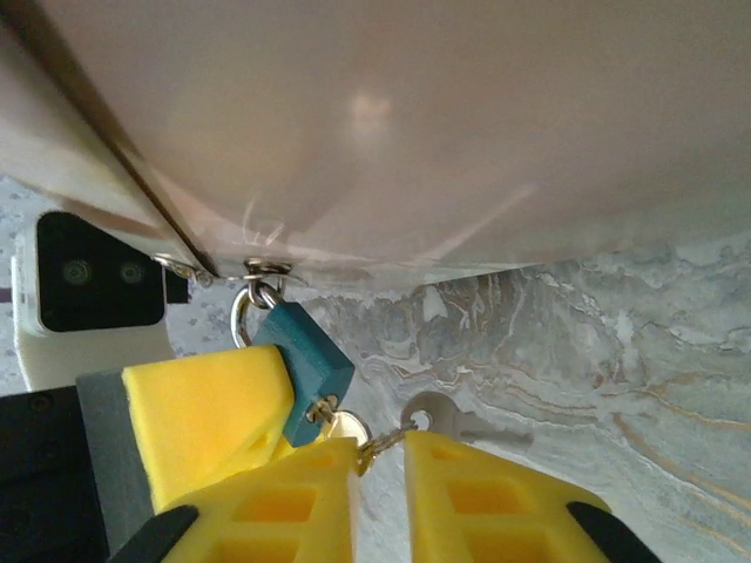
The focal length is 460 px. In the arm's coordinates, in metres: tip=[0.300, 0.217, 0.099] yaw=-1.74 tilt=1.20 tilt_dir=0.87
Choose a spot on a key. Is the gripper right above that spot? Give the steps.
Key: at (342, 428)
Spot straight below the gripper: (652, 410)
Offset right in the image ≈ -0.012 m
Offset up in the image ≈ 0.003 m
Image right, in the arm's axes = (cos(yaw), sin(yaw)) = (cos(-1.74), sin(-1.74)) = (-0.168, -0.986)
Image up, in the arm's axes = (-sin(yaw), cos(yaw)) = (0.986, -0.168)
Move = offset right × image right + offset up × image up = -0.012 × (-0.168, -0.986) + 0.003 × (0.986, -0.168) = (0.005, 0.011) m
Target = tip + move = (0.300, 0.217) + (0.005, 0.011) = (0.305, 0.228) m
Length of the move = √(0.005² + 0.011²) = 0.012 m
Lined up (within 0.02 m)? 0.012 < 0.02, so yes
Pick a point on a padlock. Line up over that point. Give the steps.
Padlock: at (306, 370)
Spot straight below the gripper: (652, 410)
Offset right in the image ≈ -0.014 m
Offset up in the image ≈ 0.016 m
Image right, in the arm's axes = (cos(yaw), sin(yaw)) = (cos(-1.74), sin(-1.74)) = (-0.168, -0.986)
Image up, in the arm's axes = (-sin(yaw), cos(yaw)) = (0.986, -0.168)
Move = offset right × image right + offset up × image up = -0.014 × (-0.168, -0.986) + 0.016 × (0.986, -0.168) = (0.018, 0.011) m
Target = tip + move = (0.300, 0.217) + (0.018, 0.011) = (0.318, 0.228) m
Length of the move = √(0.018² + 0.011²) = 0.021 m
Lined up to begin with (within 0.02 m)? 0.021 ≥ 0.02, so no
